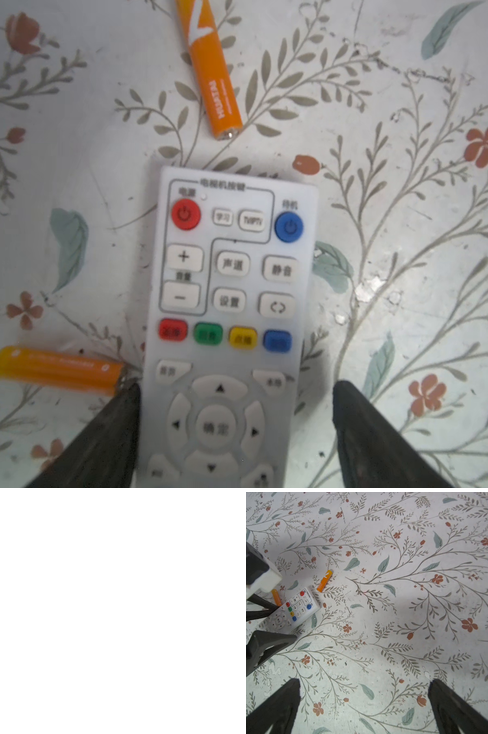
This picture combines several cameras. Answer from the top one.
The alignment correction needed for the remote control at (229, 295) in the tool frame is 0.3 centimetres to the left and 3.8 centimetres up.
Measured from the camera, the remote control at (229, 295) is 8.1 centimetres away.
